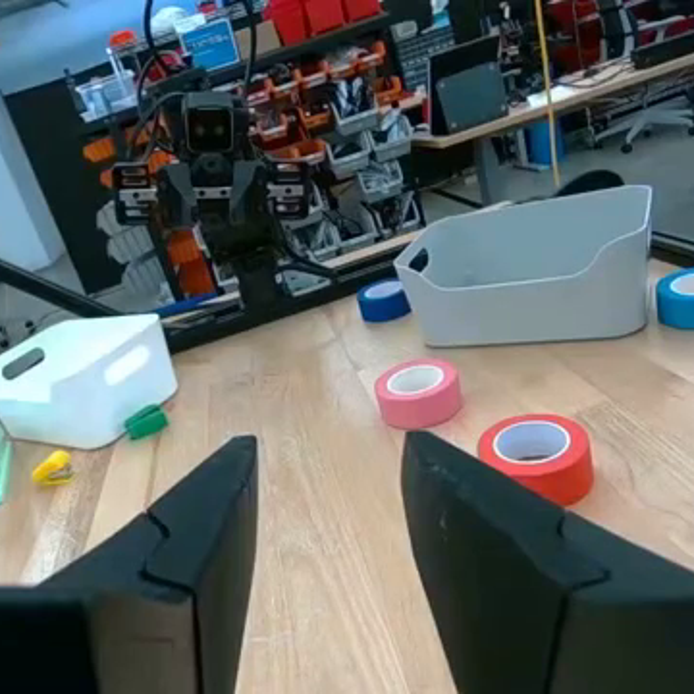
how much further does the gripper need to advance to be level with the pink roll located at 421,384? Around 34.3 centimetres
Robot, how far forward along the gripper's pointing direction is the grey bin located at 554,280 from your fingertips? Around 36.0 centimetres
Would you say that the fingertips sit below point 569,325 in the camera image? Yes
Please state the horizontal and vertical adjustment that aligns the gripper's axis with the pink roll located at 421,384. Right: 10.7 centimetres; down: 13.7 centimetres
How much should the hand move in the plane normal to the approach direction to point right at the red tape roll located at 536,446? Right: 14.3 centimetres; down: 12.0 centimetres
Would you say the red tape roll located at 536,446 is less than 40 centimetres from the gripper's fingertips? Yes
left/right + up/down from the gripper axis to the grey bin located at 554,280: Right: 20.5 centimetres; down: 5.9 centimetres
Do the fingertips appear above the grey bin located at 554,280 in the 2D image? No
